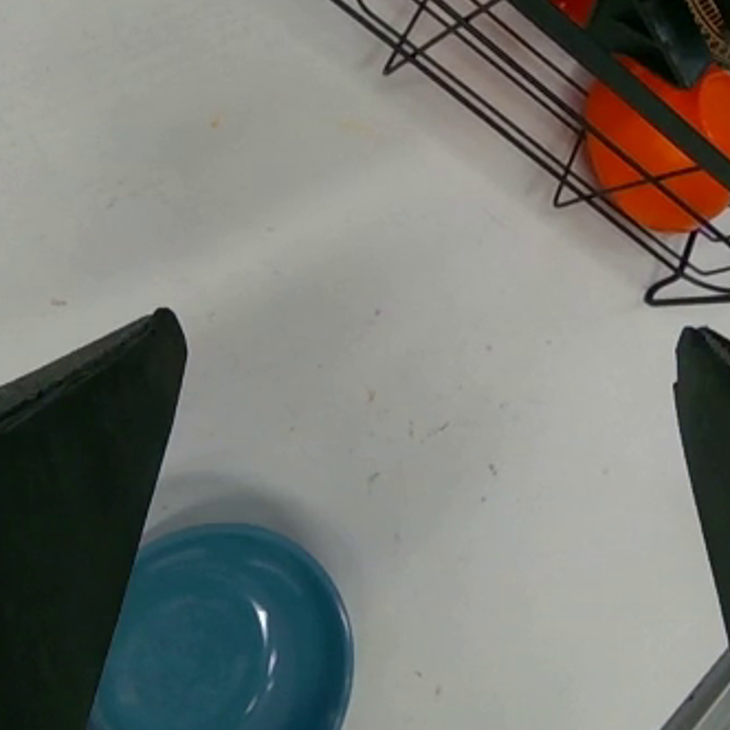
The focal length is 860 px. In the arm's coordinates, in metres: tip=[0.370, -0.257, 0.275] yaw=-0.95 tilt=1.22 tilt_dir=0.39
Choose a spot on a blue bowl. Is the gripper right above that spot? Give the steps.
Blue bowl: at (231, 640)
Going straight down, the gripper lands at: (134, 418)
Gap right in the image ≈ 0.048 m
Gap up in the image ≈ -0.091 m
Image right, in the arm's axes = (cos(yaw), sin(yaw)) = (cos(-0.95), sin(-0.95)) = (0.582, -0.813)
Image up, in the arm's axes = (-sin(yaw), cos(yaw)) = (0.813, 0.582)
Move = gap right × image right + gap up × image up = 0.048 × (0.582, -0.813) + (-0.091) × (0.813, 0.582) = (-0.046, -0.092) m
Target = tip + move = (0.370, -0.257) + (-0.046, -0.092) = (0.324, -0.349) m
Length of the move = √((-0.046)² + (-0.092)²) = 0.103 m
Lined up (within 0.02 m)? 0.103 ≥ 0.02, so no
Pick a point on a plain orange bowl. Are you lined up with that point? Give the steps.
Plain orange bowl: at (720, 106)
Going straight down, the gripper lands at: (134, 418)
Gap right in the image ≈ 0.276 m
Gap up in the image ≈ 0.176 m
Image right, in the arm's axes = (cos(yaw), sin(yaw)) = (cos(-0.95), sin(-0.95)) = (0.582, -0.813)
Image up, in the arm's axes = (-sin(yaw), cos(yaw)) = (0.813, 0.582)
Move = gap right × image right + gap up × image up = 0.276 × (0.582, -0.813) + 0.176 × (0.813, 0.582) = (0.304, -0.122) m
Target = tip + move = (0.370, -0.257) + (0.304, -0.122) = (0.674, -0.379) m
Length of the move = √(0.304² + (-0.122)²) = 0.328 m
Lined up (within 0.02 m)? 0.328 ≥ 0.02, so no
